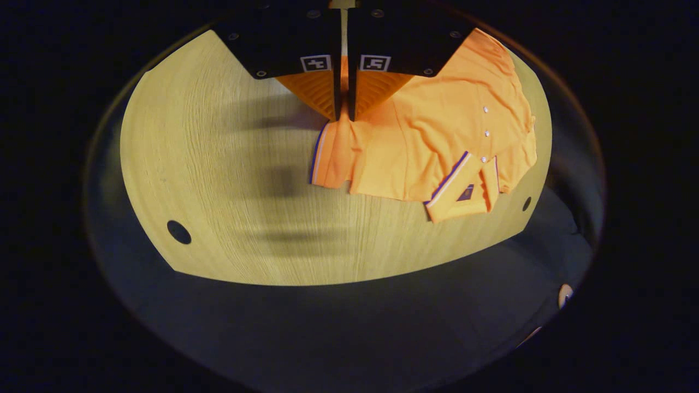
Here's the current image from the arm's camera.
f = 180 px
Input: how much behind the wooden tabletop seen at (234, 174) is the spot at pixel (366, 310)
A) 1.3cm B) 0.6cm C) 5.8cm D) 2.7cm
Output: C)
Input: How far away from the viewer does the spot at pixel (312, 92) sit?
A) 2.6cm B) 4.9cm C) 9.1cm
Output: C)
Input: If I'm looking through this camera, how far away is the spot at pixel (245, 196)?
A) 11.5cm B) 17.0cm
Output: B)
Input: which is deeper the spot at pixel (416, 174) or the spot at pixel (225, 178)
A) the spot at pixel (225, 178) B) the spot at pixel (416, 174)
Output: B)
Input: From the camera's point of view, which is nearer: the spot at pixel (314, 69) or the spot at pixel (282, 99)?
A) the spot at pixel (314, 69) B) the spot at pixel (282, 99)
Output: A)
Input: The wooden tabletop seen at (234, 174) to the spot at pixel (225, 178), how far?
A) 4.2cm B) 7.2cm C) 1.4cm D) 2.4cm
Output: C)
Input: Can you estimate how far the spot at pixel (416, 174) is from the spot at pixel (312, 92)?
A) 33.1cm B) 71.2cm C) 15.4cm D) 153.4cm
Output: C)
